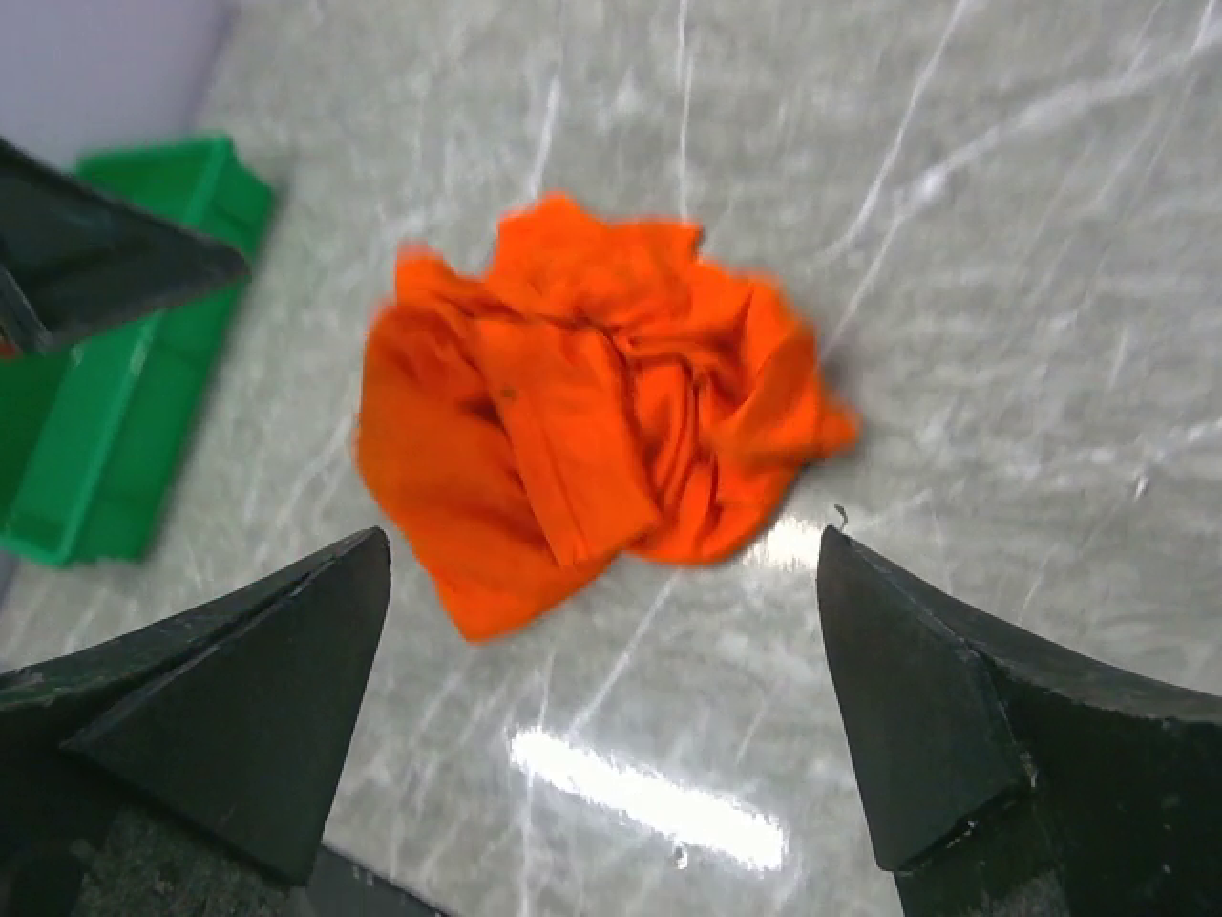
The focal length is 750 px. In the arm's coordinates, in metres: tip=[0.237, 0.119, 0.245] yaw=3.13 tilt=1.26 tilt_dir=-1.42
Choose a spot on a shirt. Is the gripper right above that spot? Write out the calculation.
Shirt: at (592, 430)
Spot straight below the gripper: (851, 648)
Error right in the image ≈ -0.109 m
Error up in the image ≈ 0.109 m
Image right, in the arm's axes = (cos(yaw), sin(yaw)) = (cos(3.13), sin(3.13)) = (-1.000, 0.012)
Image up, in the arm's axes = (-sin(yaw), cos(yaw)) = (-0.012, -1.000)
Move = error right × image right + error up × image up = -0.109 × (-1.000, 0.012) + 0.109 × (-0.012, -1.000) = (0.108, -0.110) m
New position = tip + move = (0.237, 0.119) + (0.108, -0.110) = (0.345, 0.009) m
Distance to move = √(0.108² + (-0.110)²) = 0.154 m
Lined up (within 0.02 m)? 0.154 ≥ 0.02, so no
